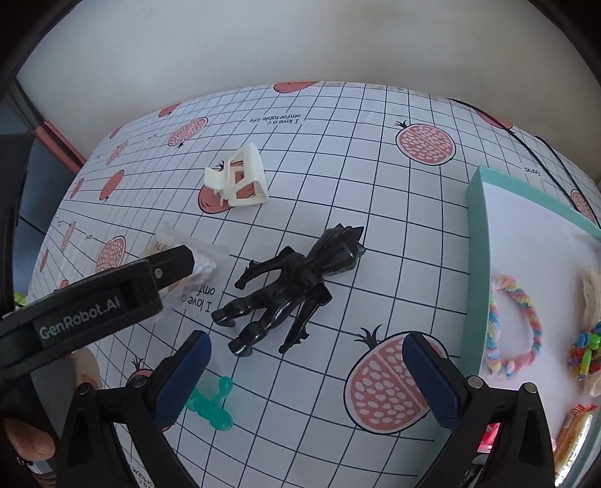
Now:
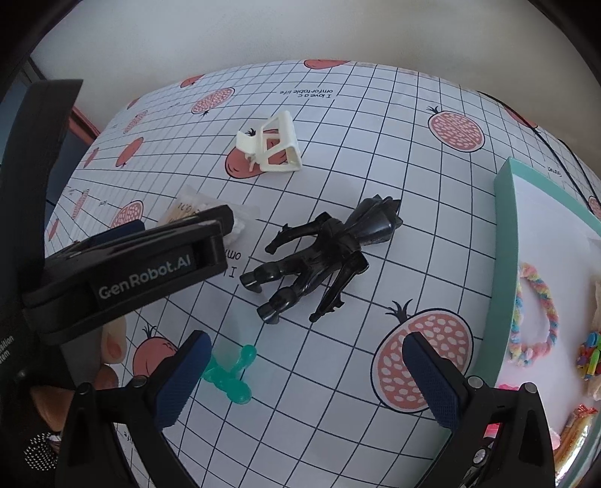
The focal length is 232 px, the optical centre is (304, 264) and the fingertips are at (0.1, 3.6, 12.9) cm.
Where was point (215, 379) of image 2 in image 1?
[198, 408]
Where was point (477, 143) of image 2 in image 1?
[447, 154]
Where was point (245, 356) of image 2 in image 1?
[222, 387]
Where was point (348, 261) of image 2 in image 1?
[311, 293]
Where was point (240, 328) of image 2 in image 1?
[218, 360]
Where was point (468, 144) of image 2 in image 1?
[438, 156]
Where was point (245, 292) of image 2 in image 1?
[219, 327]
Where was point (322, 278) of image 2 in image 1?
[288, 311]
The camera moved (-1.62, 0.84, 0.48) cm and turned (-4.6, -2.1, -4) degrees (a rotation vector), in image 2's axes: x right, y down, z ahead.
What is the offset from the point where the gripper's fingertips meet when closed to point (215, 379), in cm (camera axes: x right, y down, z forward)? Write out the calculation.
Match in image 1: (198, 408)
Lens distortion: too large to triangulate
Depth ≈ 12.5 cm
Right of the camera ≈ -5.6 cm
Down from the camera ≈ 7.2 cm
Offset = (right, down, depth) − fingertips = (-5.6, 7.2, 12.5) − (0.1, 3.6, 12.9) = (-5.7, 3.6, -0.4) cm
Between the fingers? no
